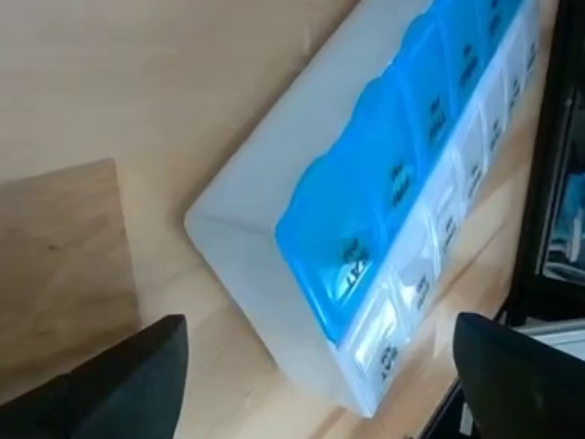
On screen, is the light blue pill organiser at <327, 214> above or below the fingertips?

Above.

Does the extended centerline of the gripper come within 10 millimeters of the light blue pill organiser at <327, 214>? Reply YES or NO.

NO.

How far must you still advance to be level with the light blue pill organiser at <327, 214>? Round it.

Roughly 0.01 meters.

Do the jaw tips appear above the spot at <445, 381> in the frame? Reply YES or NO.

YES.

